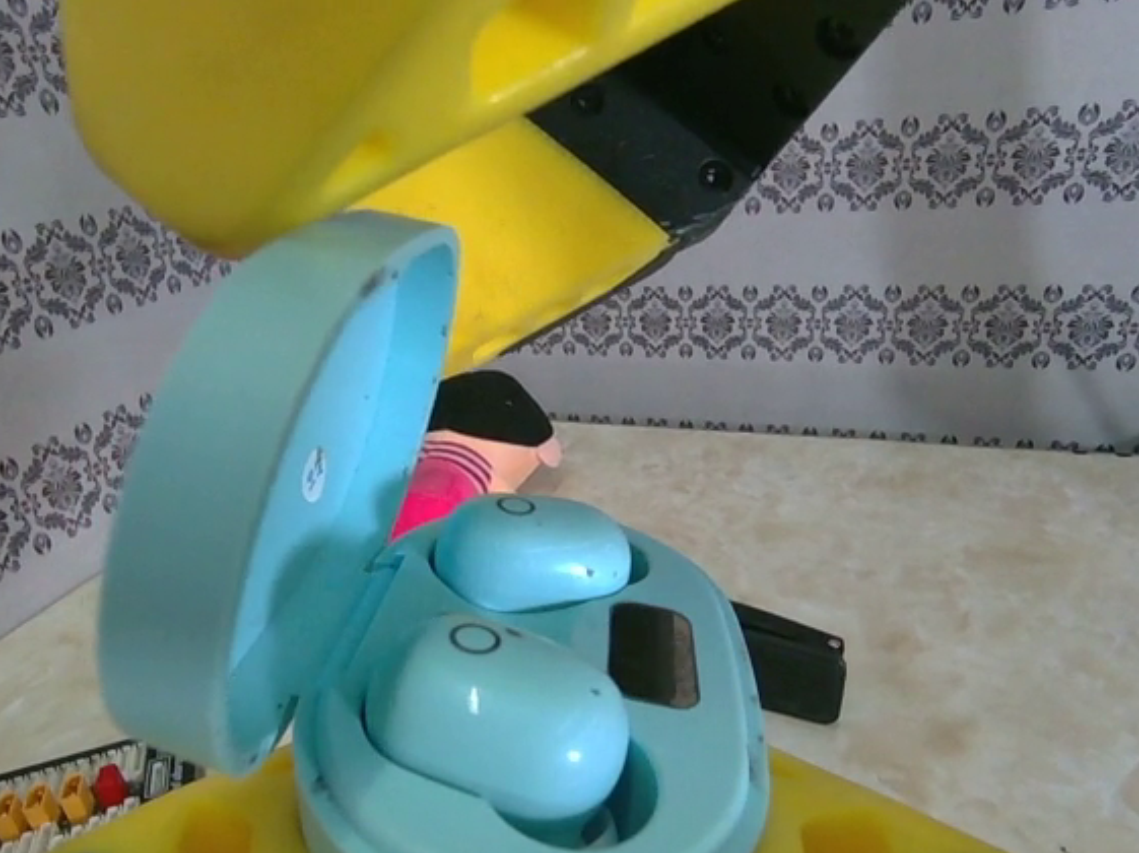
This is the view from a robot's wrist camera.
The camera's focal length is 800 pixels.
<question>Which is further into the scene, the light-blue charging case @ (323, 299) or the blue earbud @ (512, 553)?
A) the light-blue charging case
B) the blue earbud</question>
<answer>B)</answer>
<question>How long would the blue earbud @ (512, 553) be if I held it up to a ruler? (Unit: metres)</question>
<answer>0.020 metres</answer>
